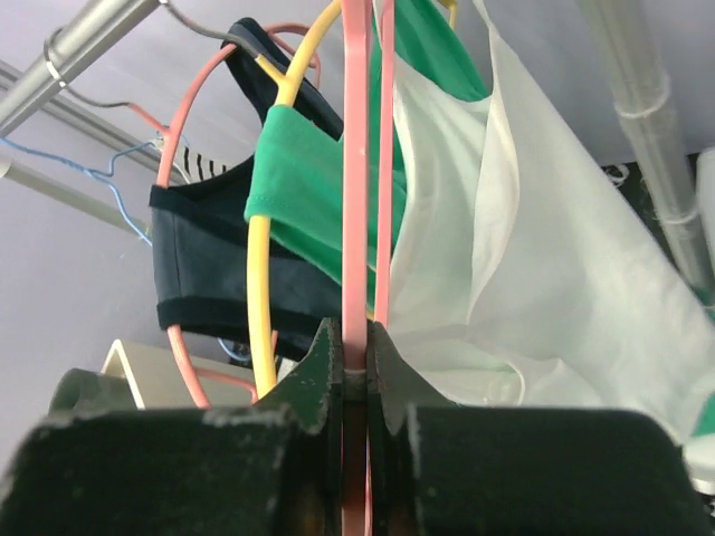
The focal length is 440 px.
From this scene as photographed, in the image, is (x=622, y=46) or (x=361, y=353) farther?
(x=622, y=46)

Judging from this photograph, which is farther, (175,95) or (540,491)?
(175,95)

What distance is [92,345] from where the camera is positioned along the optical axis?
765 mm

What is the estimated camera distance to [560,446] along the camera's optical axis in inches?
1.27

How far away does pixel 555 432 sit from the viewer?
0.108 ft

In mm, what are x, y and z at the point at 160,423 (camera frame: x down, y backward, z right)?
(12, -34, -16)

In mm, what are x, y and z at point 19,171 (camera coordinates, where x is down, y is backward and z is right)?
(-107, -455, -361)

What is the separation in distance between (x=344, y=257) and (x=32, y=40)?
0.724 meters

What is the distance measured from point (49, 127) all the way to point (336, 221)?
72.7 centimetres

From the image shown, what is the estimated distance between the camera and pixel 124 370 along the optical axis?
675 mm

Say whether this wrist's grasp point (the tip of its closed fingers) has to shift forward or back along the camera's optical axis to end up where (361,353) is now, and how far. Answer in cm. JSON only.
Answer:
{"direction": "back", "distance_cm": 3.5}

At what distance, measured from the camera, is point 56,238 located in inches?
28.54

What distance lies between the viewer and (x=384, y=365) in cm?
10.0

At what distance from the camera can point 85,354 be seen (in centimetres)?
75.7

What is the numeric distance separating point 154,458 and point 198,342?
0.951 metres

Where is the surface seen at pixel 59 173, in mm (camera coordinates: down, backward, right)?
(-167, -726, -508)

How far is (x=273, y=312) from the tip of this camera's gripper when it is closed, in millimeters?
192

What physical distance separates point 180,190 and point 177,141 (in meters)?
0.034

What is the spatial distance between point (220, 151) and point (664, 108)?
72.6 centimetres

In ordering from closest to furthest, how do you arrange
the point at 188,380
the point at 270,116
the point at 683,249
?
the point at 270,116
the point at 188,380
the point at 683,249

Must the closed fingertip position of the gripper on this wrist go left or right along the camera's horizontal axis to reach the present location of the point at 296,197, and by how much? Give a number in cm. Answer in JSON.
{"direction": "left", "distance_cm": 3.3}

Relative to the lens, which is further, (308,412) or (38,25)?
(38,25)

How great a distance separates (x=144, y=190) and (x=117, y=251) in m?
0.130

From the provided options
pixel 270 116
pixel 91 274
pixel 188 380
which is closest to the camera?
pixel 270 116

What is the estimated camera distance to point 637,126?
214mm

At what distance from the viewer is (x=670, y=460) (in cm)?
3.1

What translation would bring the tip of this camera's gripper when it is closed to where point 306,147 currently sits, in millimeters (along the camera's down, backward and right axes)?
(-87, -88, -28)
